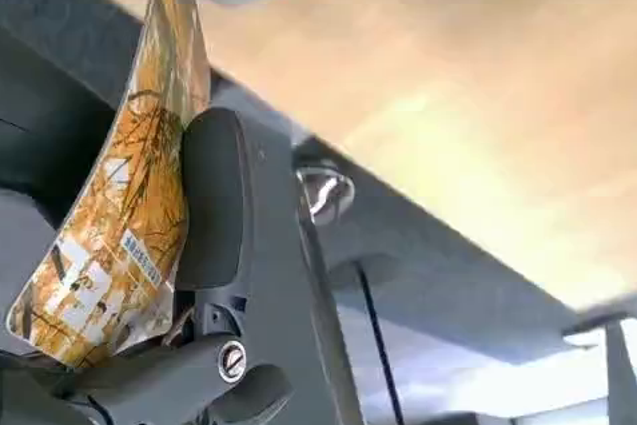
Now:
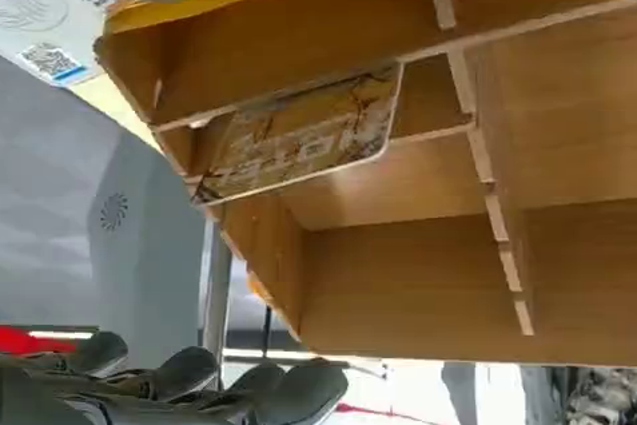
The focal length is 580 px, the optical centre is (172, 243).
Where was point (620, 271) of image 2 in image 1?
out of view
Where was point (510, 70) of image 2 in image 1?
out of view
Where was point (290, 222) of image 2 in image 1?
out of view
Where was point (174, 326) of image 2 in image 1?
out of view
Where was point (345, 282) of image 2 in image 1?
out of view
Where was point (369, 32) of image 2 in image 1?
out of view
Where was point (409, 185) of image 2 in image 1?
out of view
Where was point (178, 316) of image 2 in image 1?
out of view
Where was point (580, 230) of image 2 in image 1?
out of view
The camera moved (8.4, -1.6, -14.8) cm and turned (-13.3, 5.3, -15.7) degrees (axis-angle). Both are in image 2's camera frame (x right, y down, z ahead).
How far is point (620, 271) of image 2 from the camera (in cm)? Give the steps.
In image 1: out of view, so can't triangulate
Estimated depth: about 20.4 cm
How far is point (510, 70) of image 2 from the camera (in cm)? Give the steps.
In image 1: out of view, so can't triangulate
Estimated depth: about 18.4 cm
